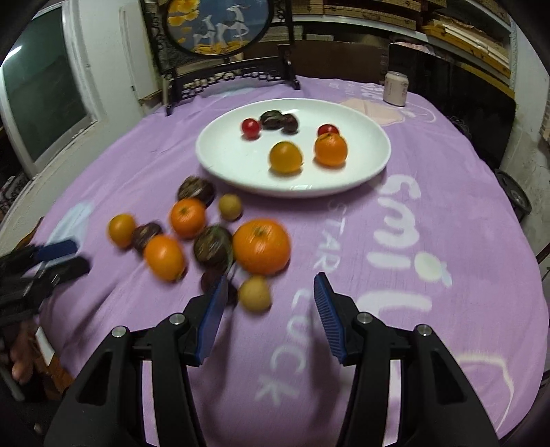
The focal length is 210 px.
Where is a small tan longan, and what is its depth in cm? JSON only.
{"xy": [254, 294], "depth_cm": 13.6}
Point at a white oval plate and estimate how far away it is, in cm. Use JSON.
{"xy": [234, 162], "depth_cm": 25.9}
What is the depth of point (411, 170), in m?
0.232
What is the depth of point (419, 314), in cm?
12.5
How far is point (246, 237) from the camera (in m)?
0.153
